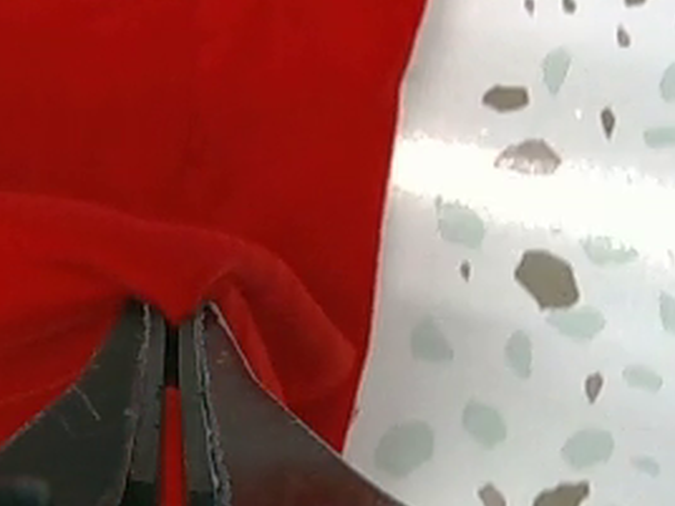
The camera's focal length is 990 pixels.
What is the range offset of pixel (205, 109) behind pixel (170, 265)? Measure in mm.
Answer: 174
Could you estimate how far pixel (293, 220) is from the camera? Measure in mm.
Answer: 313
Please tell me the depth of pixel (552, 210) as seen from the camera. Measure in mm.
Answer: 323
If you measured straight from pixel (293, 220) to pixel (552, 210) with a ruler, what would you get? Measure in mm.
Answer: 81
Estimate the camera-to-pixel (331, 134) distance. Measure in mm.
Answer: 313
